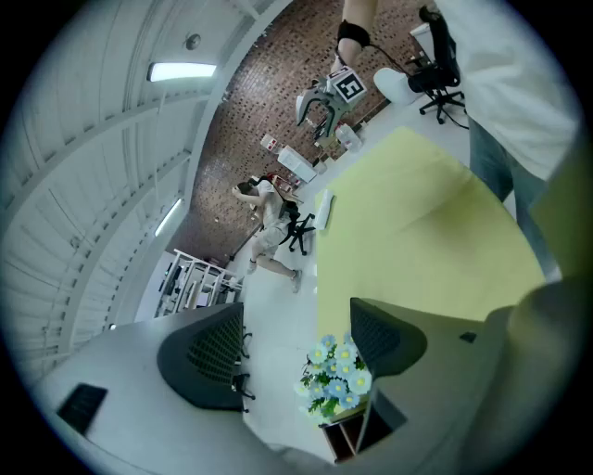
pixel [267, 177] z-depth ... 1.70 m
camera range gap pixel [293, 267] over pixel [245, 184] ... 0.52 m
pixel [191, 194] or pixel [287, 326] farther away ... pixel [191, 194]
distance from pixel [191, 194] to pixel [267, 177] ... 3.31 m
pixel [285, 264] depth estimate ... 2.22 m
point-to-point distance pixel [365, 126]–pixel [293, 267] ... 2.79 m
camera-to-pixel [365, 126] distance ... 2.06 m
